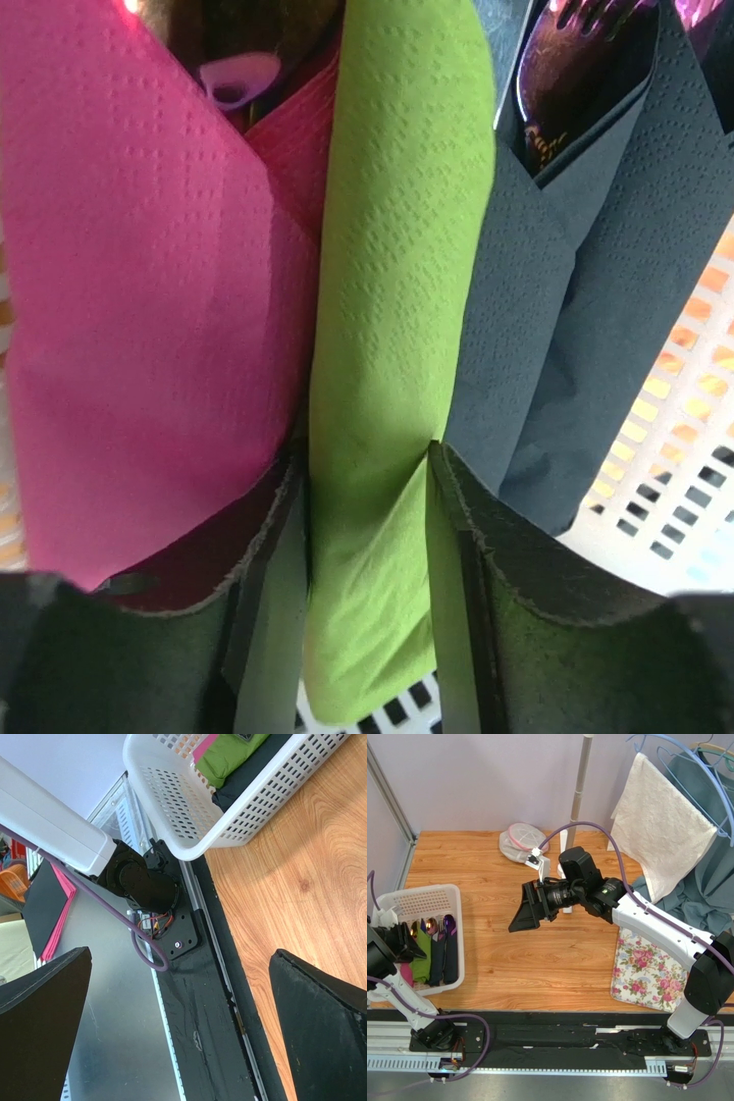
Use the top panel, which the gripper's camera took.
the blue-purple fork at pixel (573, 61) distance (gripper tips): 9.3 centimetres.
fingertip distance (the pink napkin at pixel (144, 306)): 6.8 centimetres.
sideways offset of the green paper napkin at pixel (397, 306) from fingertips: Right: 0.4 centimetres.
